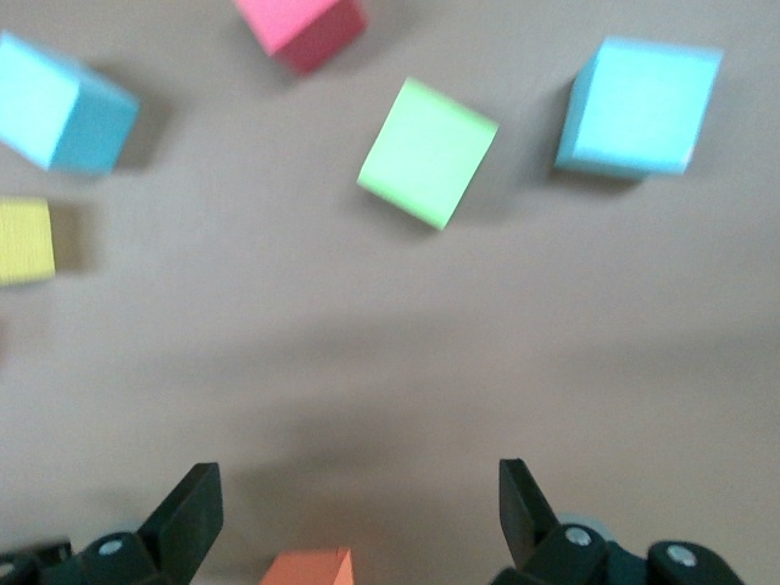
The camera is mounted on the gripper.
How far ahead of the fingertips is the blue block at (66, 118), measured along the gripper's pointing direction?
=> approximately 16.7 centimeters
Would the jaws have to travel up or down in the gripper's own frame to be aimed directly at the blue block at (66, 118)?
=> up
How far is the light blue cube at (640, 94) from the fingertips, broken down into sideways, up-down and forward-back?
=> right 14.7 centimeters, up 15.7 centimeters and forward 10.9 centimeters
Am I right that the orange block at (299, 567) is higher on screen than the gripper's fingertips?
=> no
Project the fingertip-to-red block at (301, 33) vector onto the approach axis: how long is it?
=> approximately 14.6 centimeters
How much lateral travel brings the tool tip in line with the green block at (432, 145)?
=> right 3.5 centimeters
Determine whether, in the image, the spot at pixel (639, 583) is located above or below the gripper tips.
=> below
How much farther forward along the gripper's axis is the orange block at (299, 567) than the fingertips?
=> approximately 19.6 centimeters
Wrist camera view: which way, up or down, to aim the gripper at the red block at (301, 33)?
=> up
